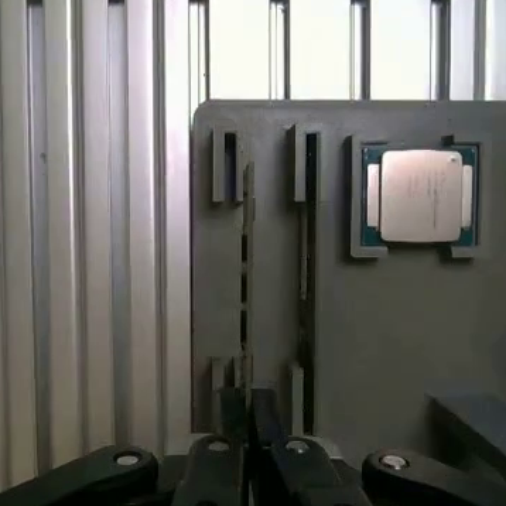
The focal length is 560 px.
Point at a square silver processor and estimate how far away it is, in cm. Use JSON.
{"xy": [421, 180], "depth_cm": 25.2}
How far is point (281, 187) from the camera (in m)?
0.267
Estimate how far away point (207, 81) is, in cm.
27.5
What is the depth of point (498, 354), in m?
0.269
